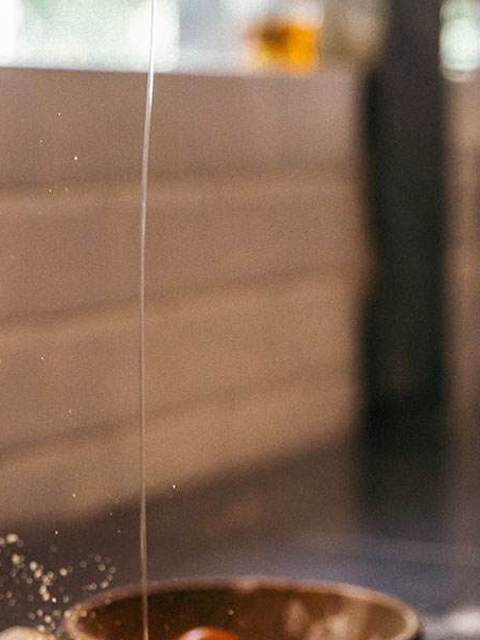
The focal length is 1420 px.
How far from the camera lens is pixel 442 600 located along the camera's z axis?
1.11 m

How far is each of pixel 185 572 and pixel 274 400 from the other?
0.70 meters

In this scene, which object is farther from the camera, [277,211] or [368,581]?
[277,211]

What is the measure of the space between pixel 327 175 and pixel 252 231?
0.68 feet

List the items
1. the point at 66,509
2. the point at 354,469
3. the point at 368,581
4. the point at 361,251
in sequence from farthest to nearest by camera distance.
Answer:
the point at 361,251
the point at 354,469
the point at 368,581
the point at 66,509

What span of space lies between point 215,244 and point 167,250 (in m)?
0.10

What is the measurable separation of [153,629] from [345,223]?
117 centimetres

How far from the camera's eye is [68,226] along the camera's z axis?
1.43 meters

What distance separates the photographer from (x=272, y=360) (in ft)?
5.87

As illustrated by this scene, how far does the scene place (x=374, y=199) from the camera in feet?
6.56

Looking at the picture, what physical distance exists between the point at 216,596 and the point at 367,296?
116 centimetres

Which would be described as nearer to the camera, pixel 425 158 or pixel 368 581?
pixel 368 581

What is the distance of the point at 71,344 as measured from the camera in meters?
1.43

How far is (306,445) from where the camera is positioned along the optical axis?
6.10 feet

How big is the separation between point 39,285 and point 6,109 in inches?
6.7

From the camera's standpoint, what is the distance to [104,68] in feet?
4.70

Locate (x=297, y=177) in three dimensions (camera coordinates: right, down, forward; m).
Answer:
(0.07, -0.18, 1.84)

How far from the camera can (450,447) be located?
5.97ft

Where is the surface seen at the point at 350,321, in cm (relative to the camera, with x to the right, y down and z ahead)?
(15, 0, 196)

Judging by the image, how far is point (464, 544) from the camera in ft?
4.27

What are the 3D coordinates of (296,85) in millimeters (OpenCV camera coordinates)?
(70, -293, 1817)

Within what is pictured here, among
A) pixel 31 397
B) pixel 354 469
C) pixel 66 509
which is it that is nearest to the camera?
pixel 66 509

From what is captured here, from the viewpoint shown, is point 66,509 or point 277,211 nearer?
point 66,509
